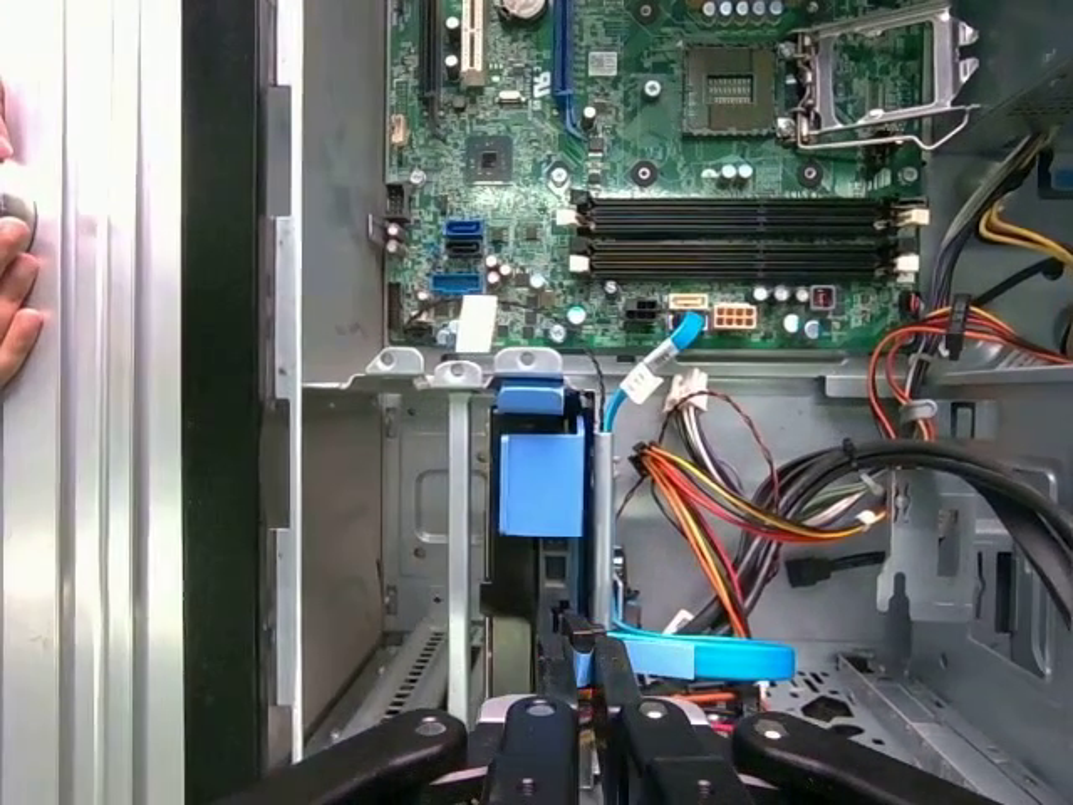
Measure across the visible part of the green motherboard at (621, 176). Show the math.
Actual size: about 24.7 cm
Edges: (388, 176), (922, 176)
Apparent size = 922 - 388 = 534 px
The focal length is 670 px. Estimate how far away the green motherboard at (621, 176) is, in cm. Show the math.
Depth = focal length * actual size / apparent size = 670 * 24.7 / 534 = 31.0 cm
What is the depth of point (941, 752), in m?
0.226
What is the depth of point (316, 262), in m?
0.244
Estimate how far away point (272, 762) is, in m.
0.165
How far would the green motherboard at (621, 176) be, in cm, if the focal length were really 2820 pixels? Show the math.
Depth = focal length * actual size / apparent size = 2820 * 24.7 / 534 = 130.4 cm
